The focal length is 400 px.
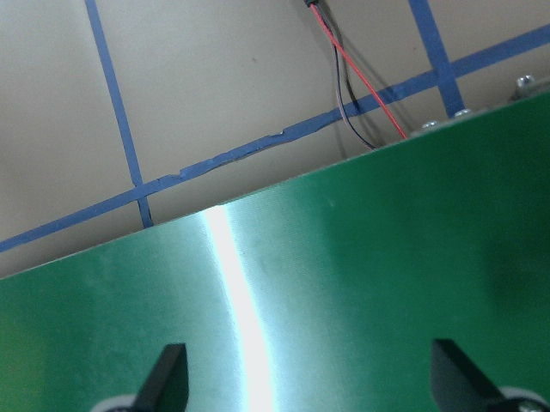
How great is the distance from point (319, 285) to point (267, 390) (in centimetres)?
6.5

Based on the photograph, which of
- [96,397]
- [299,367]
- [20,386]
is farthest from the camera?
[20,386]

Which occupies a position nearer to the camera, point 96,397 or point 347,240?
point 347,240

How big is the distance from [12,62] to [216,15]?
0.227 meters

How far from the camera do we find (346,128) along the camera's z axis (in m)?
0.263

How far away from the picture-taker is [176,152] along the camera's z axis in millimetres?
313

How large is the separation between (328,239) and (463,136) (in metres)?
0.077

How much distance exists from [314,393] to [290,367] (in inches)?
0.67

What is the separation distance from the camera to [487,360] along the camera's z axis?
0.171m

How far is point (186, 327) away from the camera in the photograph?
23.2cm

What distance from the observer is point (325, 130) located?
268mm

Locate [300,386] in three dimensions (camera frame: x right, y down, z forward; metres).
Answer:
(0.011, 0.093, 0.204)

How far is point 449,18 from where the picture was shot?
237 mm

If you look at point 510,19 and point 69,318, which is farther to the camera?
point 69,318

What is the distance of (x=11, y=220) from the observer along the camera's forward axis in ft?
1.270

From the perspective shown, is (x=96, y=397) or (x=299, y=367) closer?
(x=299, y=367)

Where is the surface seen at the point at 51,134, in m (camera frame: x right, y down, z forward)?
(-0.209, -0.065, 0.364)

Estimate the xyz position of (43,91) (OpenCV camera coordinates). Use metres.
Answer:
(-0.218, -0.106, 0.367)

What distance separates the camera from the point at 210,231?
0.734 ft

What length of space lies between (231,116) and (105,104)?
124mm

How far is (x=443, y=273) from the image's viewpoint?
17.8 cm

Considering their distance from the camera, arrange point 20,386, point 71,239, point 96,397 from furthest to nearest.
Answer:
point 71,239 → point 20,386 → point 96,397

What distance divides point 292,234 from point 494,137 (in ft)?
0.334
